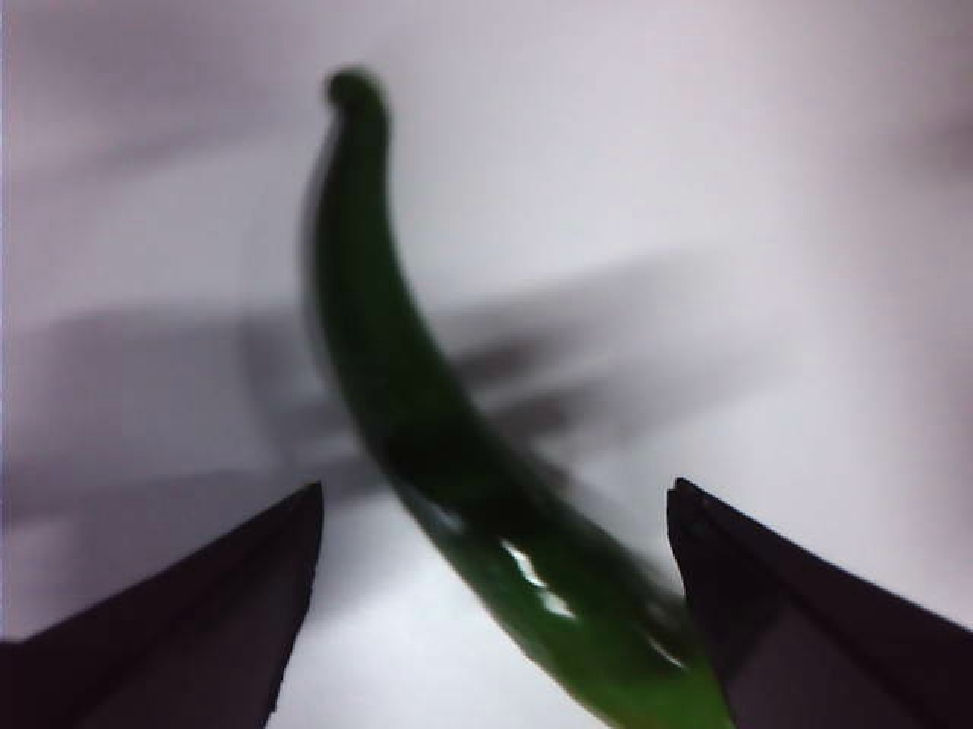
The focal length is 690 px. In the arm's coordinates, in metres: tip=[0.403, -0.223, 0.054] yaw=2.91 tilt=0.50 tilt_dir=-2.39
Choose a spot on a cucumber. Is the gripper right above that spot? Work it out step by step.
Cucumber: pixel (456, 485)
Going straight down, the gripper lands at: (489, 501)
Error right in the picture ≈ -0.007 m
Error up in the picture ≈ 0.003 m
Picture right, in the arm's axes = (cos(yaw), sin(yaw)) = (cos(2.91), sin(2.91)) = (-0.973, 0.230)
Picture up, in the arm's axes = (-sin(yaw), cos(yaw)) = (-0.230, -0.973)
Move = error right × picture right + error up × picture up = -0.007 × (-0.973, 0.230) + 0.003 × (-0.230, -0.973) = (0.006, -0.005) m
Target = tip + move = (0.403, -0.223) + (0.006, -0.005) = (0.409, -0.228) m
Length of the move = √(0.006² + (-0.005)²) = 0.008 m
Lined up (within 0.02 m)? 0.008 < 0.02, so yes
